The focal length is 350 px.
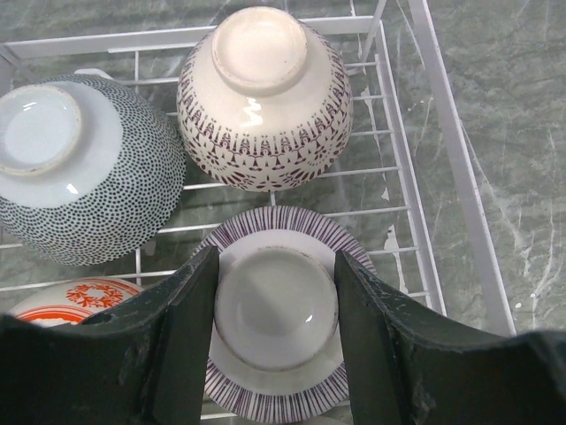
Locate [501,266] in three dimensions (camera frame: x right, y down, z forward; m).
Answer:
(0.159, 0.037, 0.248)

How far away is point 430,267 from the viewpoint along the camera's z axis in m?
0.196

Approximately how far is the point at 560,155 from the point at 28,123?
0.355 metres

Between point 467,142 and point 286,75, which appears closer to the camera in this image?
point 286,75

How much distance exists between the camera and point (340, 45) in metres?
0.293

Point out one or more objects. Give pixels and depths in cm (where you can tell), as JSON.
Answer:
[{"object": "purple-striped bowl", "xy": [274, 364], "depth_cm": 13.2}, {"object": "dotted bowl", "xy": [80, 167], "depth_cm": 16.7}, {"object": "rack", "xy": [442, 133]}, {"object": "red-patterned bowl", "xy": [80, 297], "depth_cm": 16.3}, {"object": "purple-patterned bowl", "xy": [264, 97], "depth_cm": 17.4}]

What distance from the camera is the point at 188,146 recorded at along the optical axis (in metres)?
0.210

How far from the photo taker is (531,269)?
0.810 ft

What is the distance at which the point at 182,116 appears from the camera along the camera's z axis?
19.9cm

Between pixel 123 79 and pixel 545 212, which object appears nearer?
pixel 545 212

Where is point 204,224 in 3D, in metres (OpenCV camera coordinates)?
(-0.057, 0.007, 0.256)

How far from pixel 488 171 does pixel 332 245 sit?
0.179m

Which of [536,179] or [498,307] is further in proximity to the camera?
[536,179]

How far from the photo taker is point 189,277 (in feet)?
0.351

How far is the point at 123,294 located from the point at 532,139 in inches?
12.29

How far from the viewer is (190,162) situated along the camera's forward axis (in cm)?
26.7

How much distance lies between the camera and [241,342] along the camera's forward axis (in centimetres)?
13.4

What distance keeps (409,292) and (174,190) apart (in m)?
0.173
